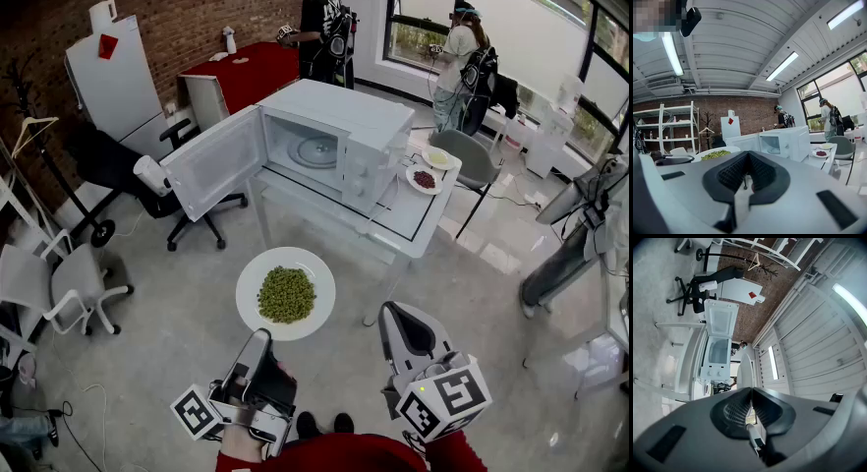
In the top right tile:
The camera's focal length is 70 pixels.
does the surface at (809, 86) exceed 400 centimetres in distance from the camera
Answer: no
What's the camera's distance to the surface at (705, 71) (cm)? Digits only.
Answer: 159.5
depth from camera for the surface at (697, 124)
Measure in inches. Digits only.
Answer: 74.8
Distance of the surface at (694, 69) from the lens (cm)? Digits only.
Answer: 123.4
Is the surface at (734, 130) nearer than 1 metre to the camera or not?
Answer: no
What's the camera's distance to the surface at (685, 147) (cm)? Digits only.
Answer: 165.5
